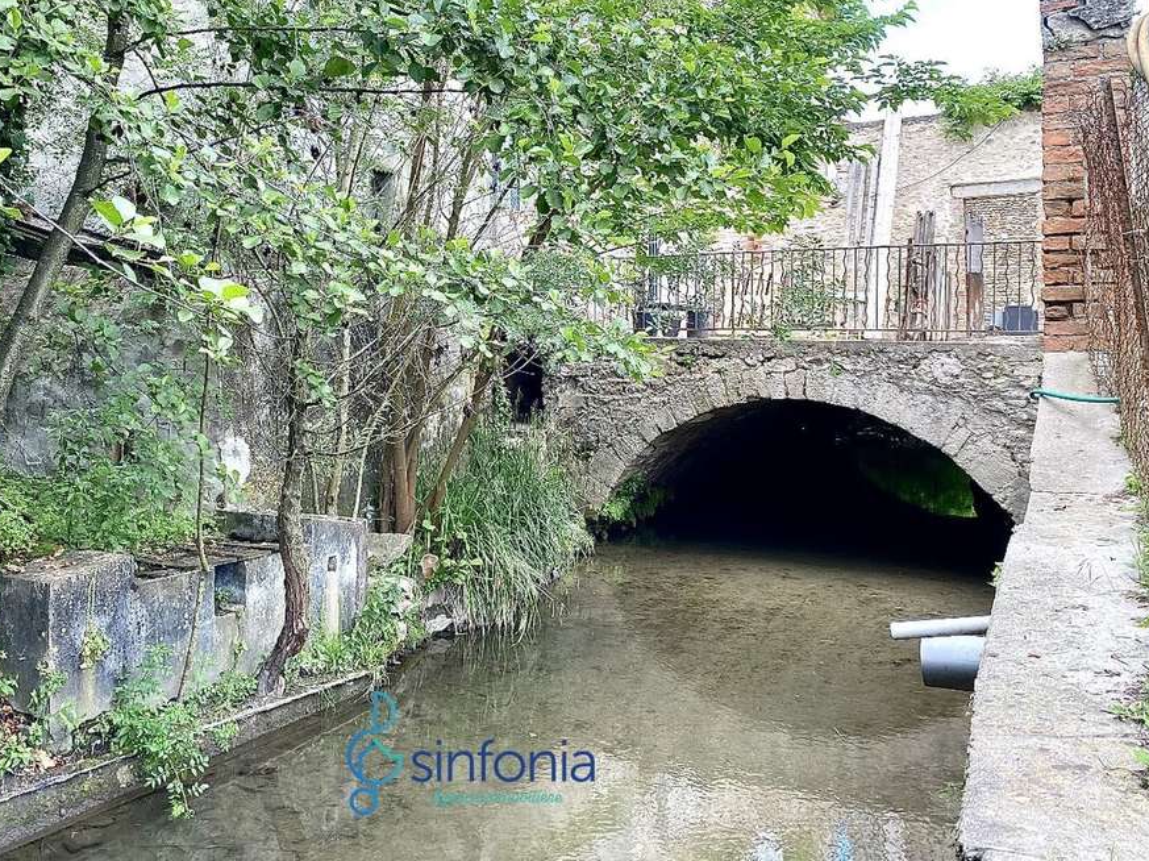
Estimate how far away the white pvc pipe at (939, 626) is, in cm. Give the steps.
Endpoints: (888, 631), (988, 624)
True span ~ 24.9 cm
Apparent span = sqrt((988 - 888)**2 + (631 - 624)**2) = 100 px
Focal length ~ 900 px
Depth = focal length * true span / apparent span = 900 * 24.9 / 100 = 224.1 cm
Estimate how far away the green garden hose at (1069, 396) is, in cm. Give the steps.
Endpoints: (1032, 392), (1118, 402)
True span ~ 32.4 cm
Apparent span = sqrt((1118 - 1032)**2 + (402 - 392)**2) = 87 px
Depth = focal length * true span / apparent span = 900 * 32.4 / 87 = 335.2 cm
